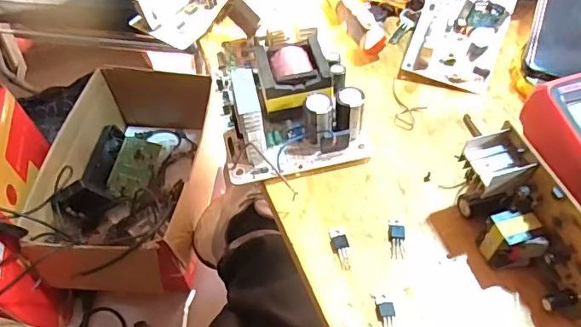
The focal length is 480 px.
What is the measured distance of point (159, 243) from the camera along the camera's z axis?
0.73 m

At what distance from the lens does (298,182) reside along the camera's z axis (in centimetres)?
35.9

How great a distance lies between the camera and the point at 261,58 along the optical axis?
1.212 feet

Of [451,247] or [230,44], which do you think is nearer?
[451,247]

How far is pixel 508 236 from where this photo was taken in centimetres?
28.6

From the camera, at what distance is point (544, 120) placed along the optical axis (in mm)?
328

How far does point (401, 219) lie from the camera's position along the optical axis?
333 mm

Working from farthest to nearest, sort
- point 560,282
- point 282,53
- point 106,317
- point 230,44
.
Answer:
point 106,317
point 230,44
point 282,53
point 560,282

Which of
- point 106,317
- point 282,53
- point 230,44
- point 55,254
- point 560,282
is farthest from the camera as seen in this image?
point 106,317

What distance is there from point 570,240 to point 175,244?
0.60 meters

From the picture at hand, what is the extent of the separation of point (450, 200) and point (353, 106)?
3.76 inches

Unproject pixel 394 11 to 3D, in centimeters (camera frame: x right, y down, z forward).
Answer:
(10.0, -14.5, 45.8)

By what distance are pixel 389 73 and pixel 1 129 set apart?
0.67 meters

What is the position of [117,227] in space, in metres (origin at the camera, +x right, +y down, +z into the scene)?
(-0.327, 0.122, 0.908)

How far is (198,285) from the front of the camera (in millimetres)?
911

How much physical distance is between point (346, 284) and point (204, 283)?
2.141 feet

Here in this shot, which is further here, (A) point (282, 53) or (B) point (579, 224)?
(A) point (282, 53)

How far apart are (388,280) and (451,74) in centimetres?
18.9

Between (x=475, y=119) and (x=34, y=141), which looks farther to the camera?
(x=34, y=141)

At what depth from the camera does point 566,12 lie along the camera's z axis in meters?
0.39

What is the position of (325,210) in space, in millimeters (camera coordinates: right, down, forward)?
(25, 34, 344)

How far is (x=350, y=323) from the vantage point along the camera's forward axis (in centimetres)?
29.5

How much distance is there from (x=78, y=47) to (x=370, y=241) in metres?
1.21
